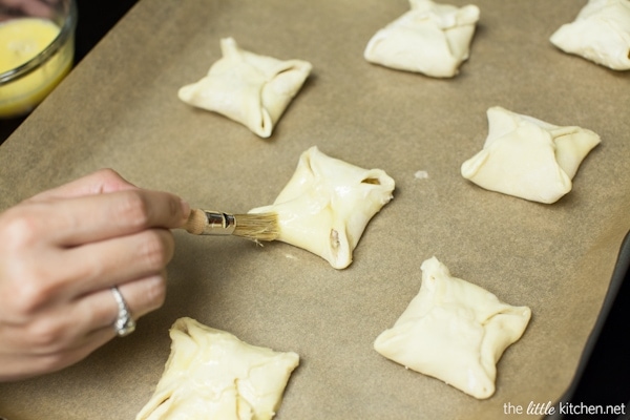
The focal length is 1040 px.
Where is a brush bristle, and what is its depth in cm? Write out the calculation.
Position in the image: (257, 226)
Edge pixels: (235, 224), (278, 228)
Size in the image = sqrt((278 - 235)**2 + (228 - 224)**2) = 43 px
Physical size ~ 2.0 cm
Distance = focal length * physical size / size in the image = 1040 * 2.0 / 43 = 48.4 cm
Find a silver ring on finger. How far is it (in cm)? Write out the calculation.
Position in the image: (123, 315)
Edge pixels: (116, 286), (126, 334)
Size in the image = sqrt((126 - 116)**2 + (334 - 286)**2) = 49 px
Physical size ~ 1.9 cm
Distance = focal length * physical size / size in the image = 1040 * 1.9 / 49 = 40.3 cm
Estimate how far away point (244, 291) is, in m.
0.482
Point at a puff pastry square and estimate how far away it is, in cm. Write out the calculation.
Position in the image: (454, 331)
Edge pixels: (384, 331), (515, 341)
Size in the image = sqrt((515 - 384)**2 + (341 - 331)**2) = 131 px
Physical size ~ 5.6 cm
Distance = focal length * physical size / size in the image = 1040 * 5.6 / 131 = 44.5 cm
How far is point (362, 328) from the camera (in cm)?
46.5
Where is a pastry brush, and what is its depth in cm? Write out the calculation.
Position in the image: (233, 225)
Edge pixels: (186, 222), (277, 228)
Size in the image = sqrt((277 - 186)**2 + (228 - 222)**2) = 91 px
Physical size ~ 4.2 cm
Distance = focal length * physical size / size in the image = 1040 * 4.2 / 91 = 48.0 cm
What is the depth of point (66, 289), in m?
0.388
